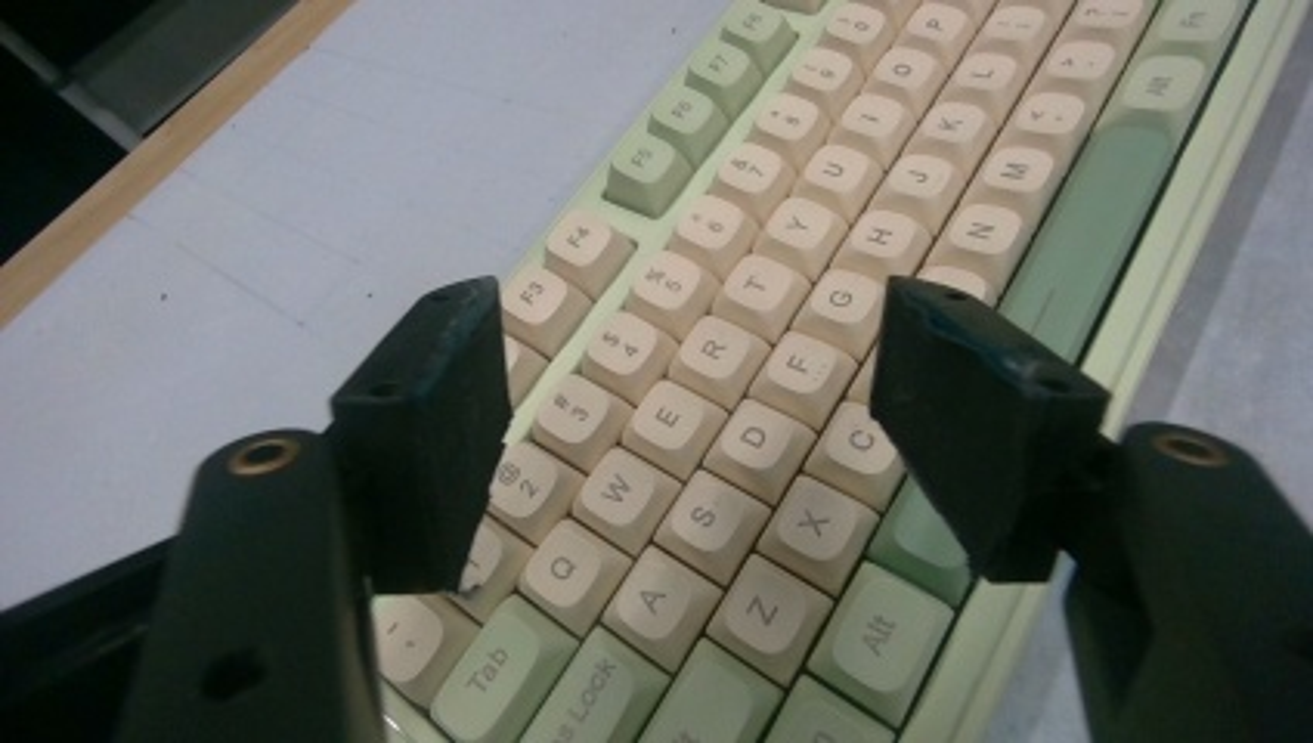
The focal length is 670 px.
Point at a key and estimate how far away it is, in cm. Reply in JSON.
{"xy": [509, 670], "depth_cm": 12.6}
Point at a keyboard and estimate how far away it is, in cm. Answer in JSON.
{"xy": [723, 592], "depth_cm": 12.8}
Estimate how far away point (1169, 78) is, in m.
0.154
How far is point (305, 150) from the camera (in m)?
0.298
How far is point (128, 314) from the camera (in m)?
0.274
